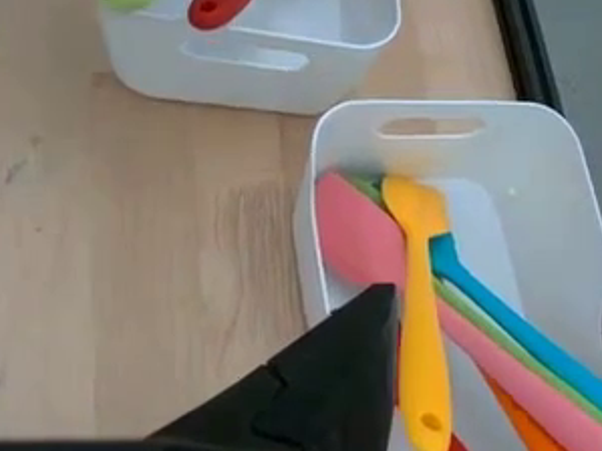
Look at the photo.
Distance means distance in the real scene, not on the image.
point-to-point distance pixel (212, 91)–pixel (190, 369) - 13.7 cm
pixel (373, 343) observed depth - 8.3 cm
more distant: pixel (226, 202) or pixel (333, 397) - pixel (226, 202)
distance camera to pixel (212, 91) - 34.7 cm
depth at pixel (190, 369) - 32.1 cm
